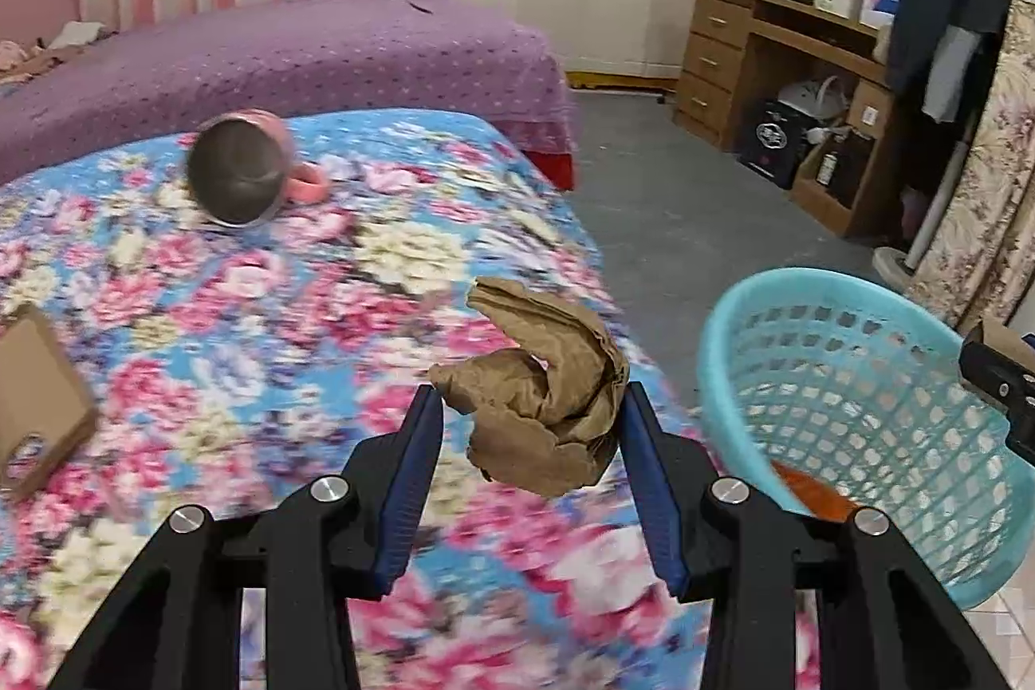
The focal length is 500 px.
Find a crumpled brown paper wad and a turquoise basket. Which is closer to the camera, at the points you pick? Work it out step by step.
Crumpled brown paper wad: pixel (541, 408), depth ≈ 10.2 cm
Turquoise basket: pixel (859, 408), depth ≈ 32.6 cm
Comparison: 10.2 < 32.6
Closer to the camera: crumpled brown paper wad
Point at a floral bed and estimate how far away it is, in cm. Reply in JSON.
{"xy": [226, 344], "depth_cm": 21.5}
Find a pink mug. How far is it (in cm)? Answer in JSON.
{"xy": [245, 172], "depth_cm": 31.7}
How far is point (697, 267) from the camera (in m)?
1.24
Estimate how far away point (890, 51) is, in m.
1.04
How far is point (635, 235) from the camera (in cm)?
133.6
